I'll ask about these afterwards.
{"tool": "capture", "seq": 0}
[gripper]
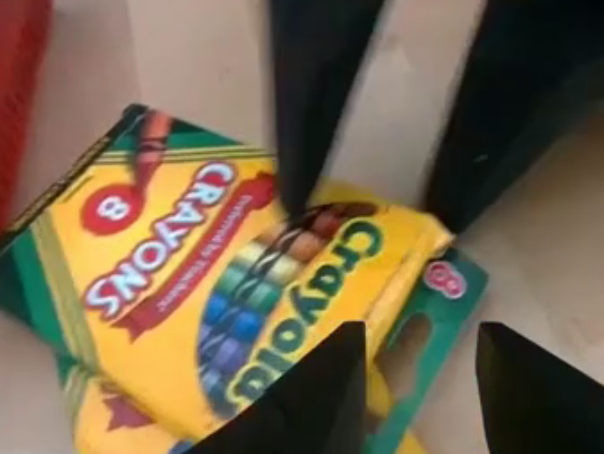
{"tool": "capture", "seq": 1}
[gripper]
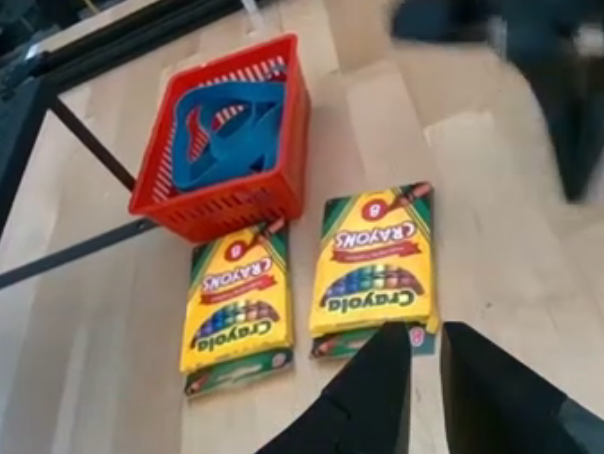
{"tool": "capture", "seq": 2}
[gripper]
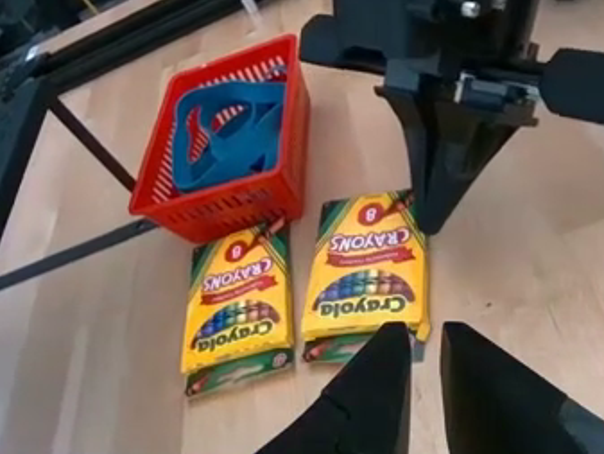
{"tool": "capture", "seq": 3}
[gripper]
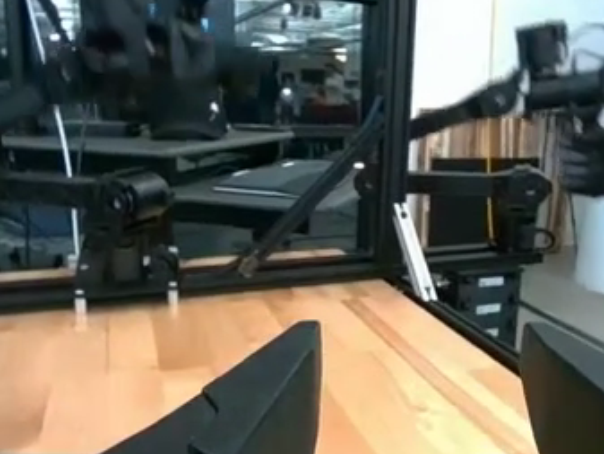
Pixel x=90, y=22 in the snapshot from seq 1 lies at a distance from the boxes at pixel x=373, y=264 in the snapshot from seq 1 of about 50.3 cm.
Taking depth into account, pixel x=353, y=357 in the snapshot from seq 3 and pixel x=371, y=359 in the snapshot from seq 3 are 1.7 cm apart.
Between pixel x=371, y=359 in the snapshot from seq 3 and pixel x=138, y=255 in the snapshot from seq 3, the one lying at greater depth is pixel x=138, y=255 in the snapshot from seq 3.
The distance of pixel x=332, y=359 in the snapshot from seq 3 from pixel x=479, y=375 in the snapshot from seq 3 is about 13.5 cm.
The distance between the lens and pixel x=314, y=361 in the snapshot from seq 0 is 8.6 cm.
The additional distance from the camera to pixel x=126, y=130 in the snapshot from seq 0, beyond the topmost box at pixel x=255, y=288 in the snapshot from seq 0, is 3.9 cm.
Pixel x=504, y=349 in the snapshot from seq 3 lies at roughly 57.4 cm from the camera.
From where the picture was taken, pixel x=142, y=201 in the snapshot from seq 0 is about 14.9 cm away.
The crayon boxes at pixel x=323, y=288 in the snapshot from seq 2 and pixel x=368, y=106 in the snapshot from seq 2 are 16.2 cm apart.
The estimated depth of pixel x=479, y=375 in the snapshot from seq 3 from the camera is 51.1 cm.
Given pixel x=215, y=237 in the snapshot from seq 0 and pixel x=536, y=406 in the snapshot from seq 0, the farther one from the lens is pixel x=215, y=237 in the snapshot from seq 0.
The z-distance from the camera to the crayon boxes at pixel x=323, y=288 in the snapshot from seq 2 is 31.9 cm.
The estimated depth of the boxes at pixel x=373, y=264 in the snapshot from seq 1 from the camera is 31.5 cm.
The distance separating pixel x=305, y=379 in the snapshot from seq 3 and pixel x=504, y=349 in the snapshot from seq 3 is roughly 54.0 cm.
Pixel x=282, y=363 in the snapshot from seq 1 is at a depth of 31.3 cm.
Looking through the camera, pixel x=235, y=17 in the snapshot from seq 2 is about 58.0 cm away.
